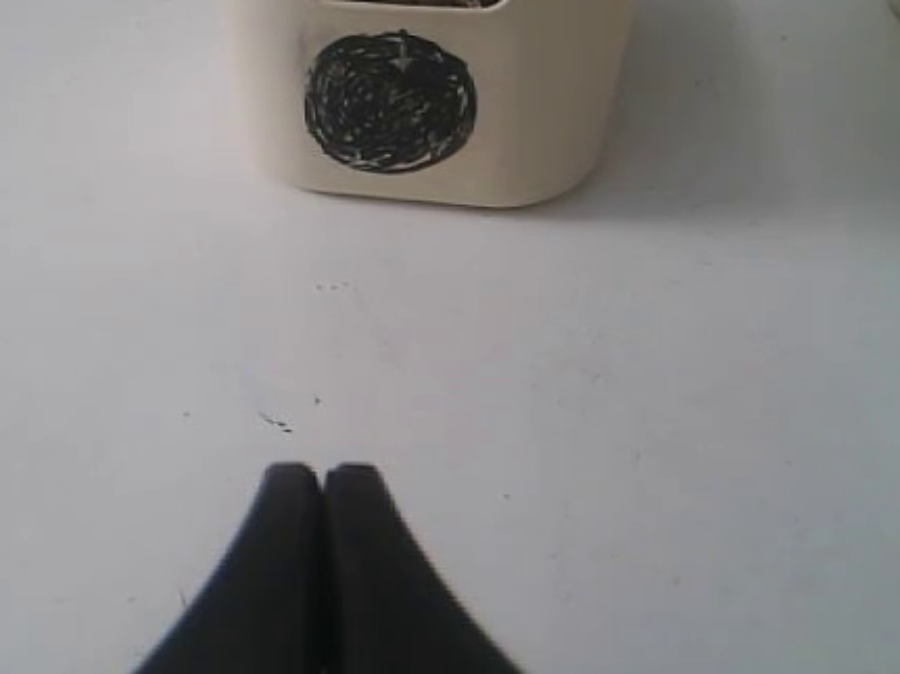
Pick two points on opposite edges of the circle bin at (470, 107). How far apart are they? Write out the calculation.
Actual size ≈ 15.2 cm
Edge pixels: (220, 8), (633, 8)
Size in pixels = 633 − 220 = 413 px
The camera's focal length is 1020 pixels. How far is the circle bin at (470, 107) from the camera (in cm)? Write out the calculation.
Depth = focal length × actual size / size in pixels = 1020 × 15.2 / 413 = 37.5 cm
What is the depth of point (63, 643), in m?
0.28
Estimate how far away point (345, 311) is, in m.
0.38
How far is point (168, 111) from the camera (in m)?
0.50
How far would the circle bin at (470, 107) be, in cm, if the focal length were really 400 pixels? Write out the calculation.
Depth = focal length × actual size / size in pixels = 400 × 15.2 / 413 = 14.7 cm
